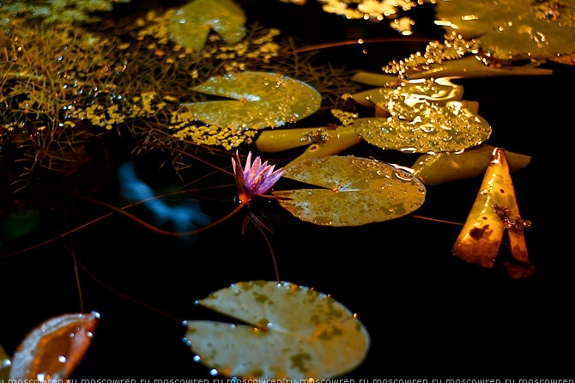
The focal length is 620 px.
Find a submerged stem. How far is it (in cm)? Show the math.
Position in the image: (154, 227)
Opposite edges: (68, 192), (238, 211)
Apparent size = sqrt((238 - 68)**2 + (211 - 192)**2) = 171 px
True size ~ 22.3 cm
Depth = focal length * true size / apparent size = 620 * 22.3 / 171 = 80.9 cm
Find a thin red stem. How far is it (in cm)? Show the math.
Position in the image: (362, 42)
Opposite edges: (293, 51), (432, 39)
Apparent size = sqrt((432 - 293)**2 + (51 - 39)**2) = 140 px
True size ~ 25.4 cm
Depth = focal length * true size / apparent size = 620 * 25.4 / 140 = 112.5 cm
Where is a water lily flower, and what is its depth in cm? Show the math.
Position in the image: (254, 178)
Opposite edges: (236, 180), (283, 171)
Apparent size = sqrt((283 - 236)**2 + (180 - 171)**2) = 48 px
True size ~ 6.3 cm
Depth = focal length * true size / apparent size = 620 * 6.3 / 48 = 81.4 cm
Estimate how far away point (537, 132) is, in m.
0.920
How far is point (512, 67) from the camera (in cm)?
103.6
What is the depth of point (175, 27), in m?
1.173
